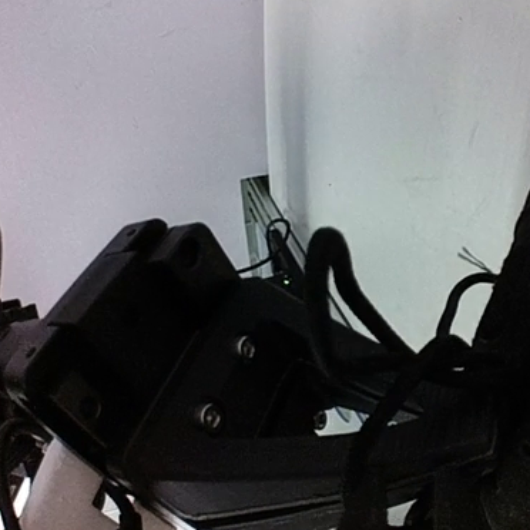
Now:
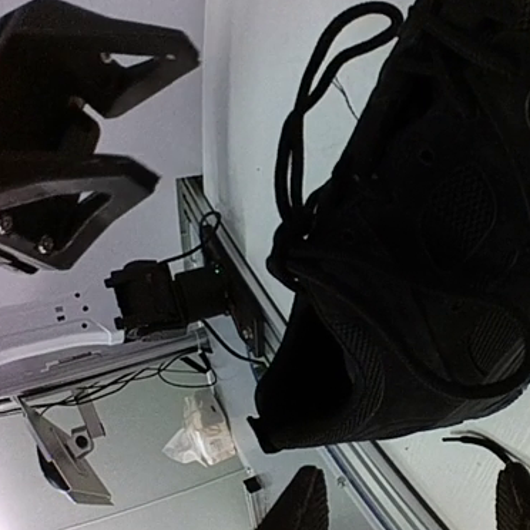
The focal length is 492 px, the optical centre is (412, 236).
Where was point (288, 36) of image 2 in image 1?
[361, 47]
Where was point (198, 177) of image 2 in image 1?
[264, 177]
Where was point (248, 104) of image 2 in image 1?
[317, 114]
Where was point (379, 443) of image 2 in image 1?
hidden
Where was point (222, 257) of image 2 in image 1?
[292, 267]
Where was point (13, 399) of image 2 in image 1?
hidden
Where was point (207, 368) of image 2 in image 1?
hidden
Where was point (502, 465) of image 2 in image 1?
out of view
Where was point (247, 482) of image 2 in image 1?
hidden
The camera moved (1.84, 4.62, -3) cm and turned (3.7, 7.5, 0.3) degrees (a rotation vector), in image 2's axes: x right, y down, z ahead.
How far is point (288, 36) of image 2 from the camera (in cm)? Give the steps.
Match in image 1: (361, 47)
Lens distortion: too large to triangulate
Depth by eye ≈ 35.2 cm
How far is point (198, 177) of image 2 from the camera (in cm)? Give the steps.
Match in image 1: (264, 177)
Lens distortion: too large to triangulate
Depth by eye ≈ 66.9 cm
